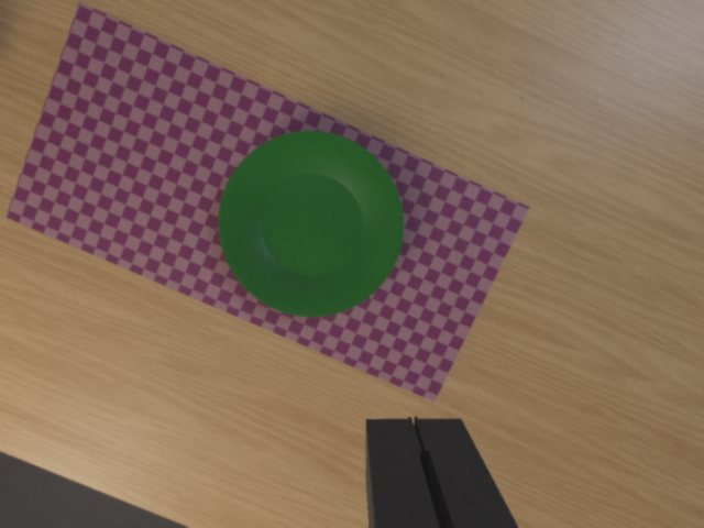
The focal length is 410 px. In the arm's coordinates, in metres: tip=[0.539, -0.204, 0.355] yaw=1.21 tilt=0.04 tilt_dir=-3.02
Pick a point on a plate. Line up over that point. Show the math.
Plate: at (310, 223)
Spot straight below the gripper: (372, 288)
Offset right in the image ≈ -0.060 m
Offset up in the image ≈ 0.062 m
Image right, in the arm's axes = (cos(yaw), sin(yaw)) = (cos(1.21), sin(1.21)) = (0.353, 0.936)
Image up, in the arm's axes = (-sin(yaw), cos(yaw)) = (-0.936, 0.353)
Move = offset right * image right + offset up * image up = -0.060 * (0.353, 0.936) + 0.062 * (-0.936, 0.353) = (-0.079, -0.034) m
Target = tip + move = (0.539, -0.204) + (-0.079, -0.034) = (0.460, -0.238) m
Length of the move = sqrt((-0.079)^2 + (-0.034)^2) = 0.086 m
Lined up before the move (within 0.02 m)? 0.086 >= 0.02, so no
